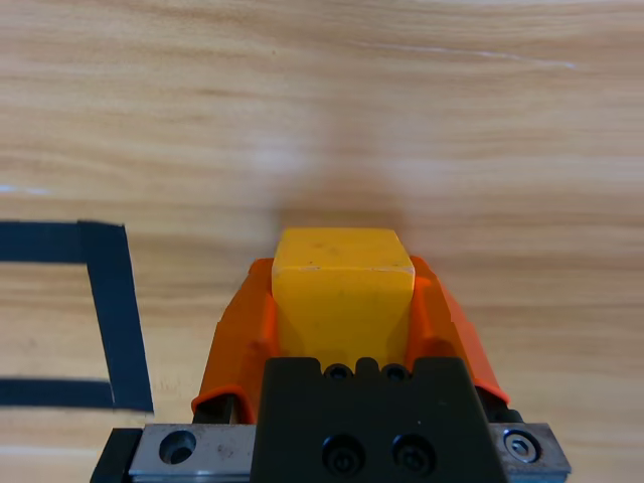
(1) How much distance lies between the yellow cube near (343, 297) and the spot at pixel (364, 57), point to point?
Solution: 8.3 centimeters
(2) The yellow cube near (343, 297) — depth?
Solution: 11.9 centimeters
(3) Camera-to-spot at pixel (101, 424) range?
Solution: 20.4 centimeters
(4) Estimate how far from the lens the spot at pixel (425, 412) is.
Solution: 7.1 centimeters
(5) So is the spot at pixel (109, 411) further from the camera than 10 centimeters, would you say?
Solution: Yep
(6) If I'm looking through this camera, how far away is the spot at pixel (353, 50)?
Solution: 13.6 centimeters
